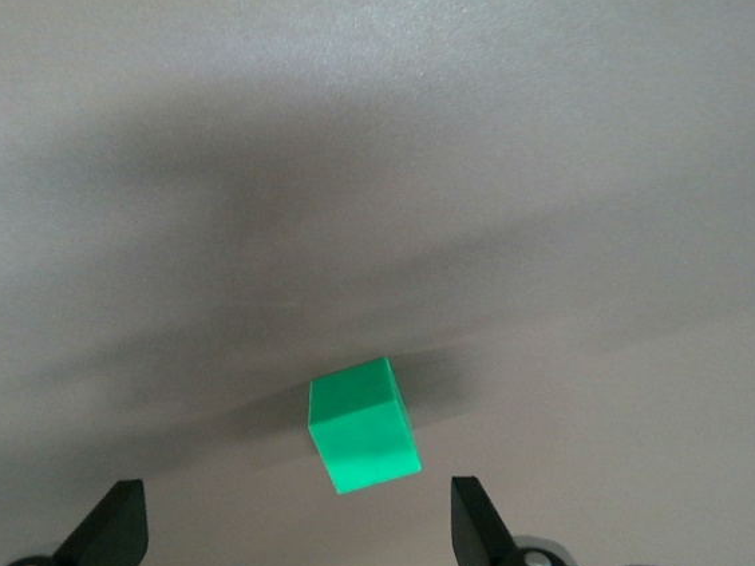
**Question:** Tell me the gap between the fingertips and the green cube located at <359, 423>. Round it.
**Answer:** Approx. 4 centimeters

